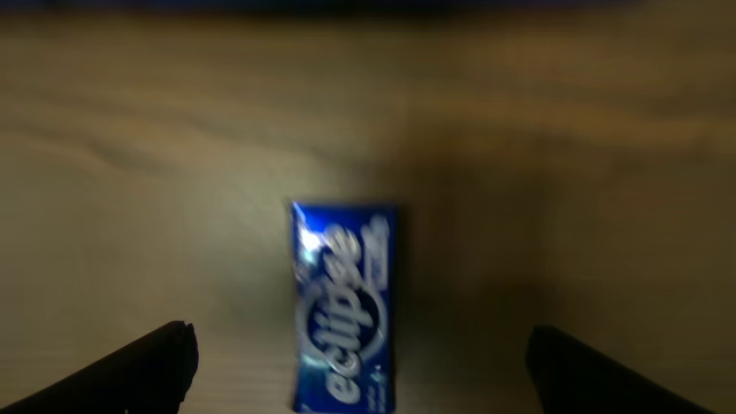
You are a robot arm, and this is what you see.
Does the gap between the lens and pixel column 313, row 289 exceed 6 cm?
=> yes
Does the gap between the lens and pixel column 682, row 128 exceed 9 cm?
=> yes
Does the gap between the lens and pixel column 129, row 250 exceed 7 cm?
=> yes
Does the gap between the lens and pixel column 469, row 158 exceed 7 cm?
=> yes
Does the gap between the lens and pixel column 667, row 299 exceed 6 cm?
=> yes
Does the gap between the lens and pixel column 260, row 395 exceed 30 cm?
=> no
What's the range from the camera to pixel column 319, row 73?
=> Close to 15.5 cm.
